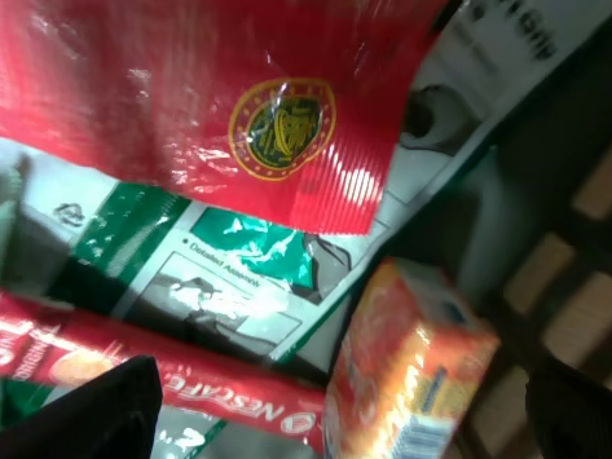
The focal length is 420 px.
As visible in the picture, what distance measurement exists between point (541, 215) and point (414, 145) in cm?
4.7

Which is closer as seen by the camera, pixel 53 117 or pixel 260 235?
pixel 53 117

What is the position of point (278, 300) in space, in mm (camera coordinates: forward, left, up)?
(146, 9, -24)

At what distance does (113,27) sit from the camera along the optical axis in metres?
0.087

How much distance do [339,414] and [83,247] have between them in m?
0.094

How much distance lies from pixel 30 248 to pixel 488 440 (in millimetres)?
147

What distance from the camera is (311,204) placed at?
4.46 inches

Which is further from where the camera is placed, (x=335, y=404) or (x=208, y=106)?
(x=335, y=404)

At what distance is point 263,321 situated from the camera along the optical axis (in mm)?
150

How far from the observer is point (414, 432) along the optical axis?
10.6 centimetres

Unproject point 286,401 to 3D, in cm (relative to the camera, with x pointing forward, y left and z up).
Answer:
(15.8, 0.7, -6.4)

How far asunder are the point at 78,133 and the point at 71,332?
6.1cm

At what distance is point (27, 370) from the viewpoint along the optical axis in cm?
13.0

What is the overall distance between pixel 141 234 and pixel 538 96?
0.126 meters

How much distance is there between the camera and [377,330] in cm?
11.9

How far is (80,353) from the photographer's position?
0.428 ft

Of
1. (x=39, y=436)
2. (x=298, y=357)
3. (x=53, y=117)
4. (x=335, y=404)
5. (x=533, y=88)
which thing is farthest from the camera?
(x=298, y=357)

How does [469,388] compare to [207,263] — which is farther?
[207,263]

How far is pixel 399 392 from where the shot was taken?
104mm

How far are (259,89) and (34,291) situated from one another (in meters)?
0.097

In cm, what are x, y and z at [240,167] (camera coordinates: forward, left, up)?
(10.5, 1.6, 1.5)

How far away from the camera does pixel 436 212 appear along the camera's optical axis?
13.4cm

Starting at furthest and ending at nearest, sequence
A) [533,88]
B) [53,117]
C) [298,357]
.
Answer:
[298,357]
[533,88]
[53,117]
